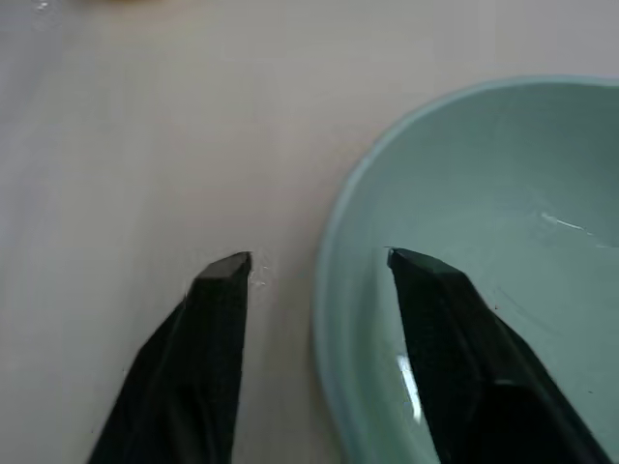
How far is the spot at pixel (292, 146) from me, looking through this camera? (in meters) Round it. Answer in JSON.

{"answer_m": 0.17}

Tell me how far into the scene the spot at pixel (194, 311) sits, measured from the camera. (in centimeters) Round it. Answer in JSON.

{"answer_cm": 7}

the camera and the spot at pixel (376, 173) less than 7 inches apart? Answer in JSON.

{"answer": true}

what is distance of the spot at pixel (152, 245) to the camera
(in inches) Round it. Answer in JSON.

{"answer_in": 6}

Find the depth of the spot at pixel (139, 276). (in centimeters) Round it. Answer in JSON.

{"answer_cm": 14}

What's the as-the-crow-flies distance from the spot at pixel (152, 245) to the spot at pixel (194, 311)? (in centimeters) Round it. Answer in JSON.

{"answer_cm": 9}

